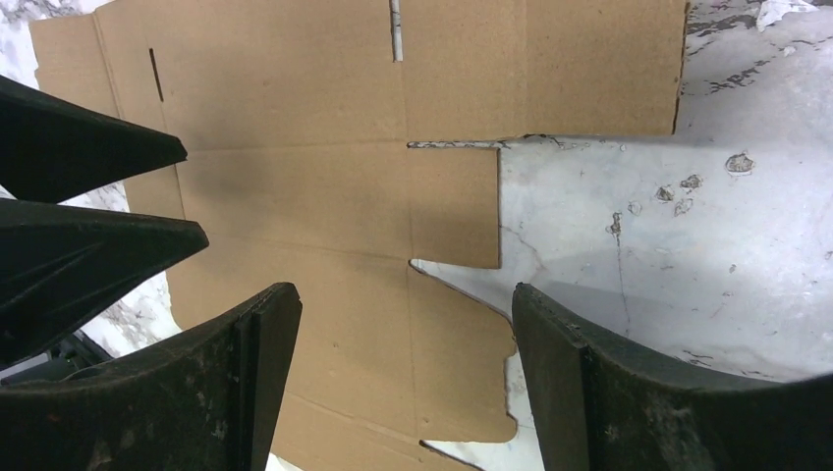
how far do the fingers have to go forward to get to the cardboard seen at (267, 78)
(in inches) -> The cardboard: 4 inches.
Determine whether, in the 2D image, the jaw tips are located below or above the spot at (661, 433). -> The jaw tips appear above the spot at (661, 433) in the 2D image.
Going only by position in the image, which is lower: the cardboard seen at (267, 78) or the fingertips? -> In the image, the fingertips appear lower than the cardboard seen at (267, 78).
